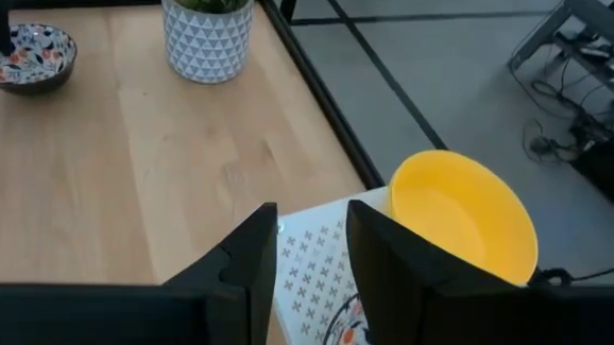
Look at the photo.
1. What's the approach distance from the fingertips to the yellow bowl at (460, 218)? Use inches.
Approx. 6.9 inches.
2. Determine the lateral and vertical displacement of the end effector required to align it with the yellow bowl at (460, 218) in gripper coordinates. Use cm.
15.7 centimeters right / 10.6 centimeters down.
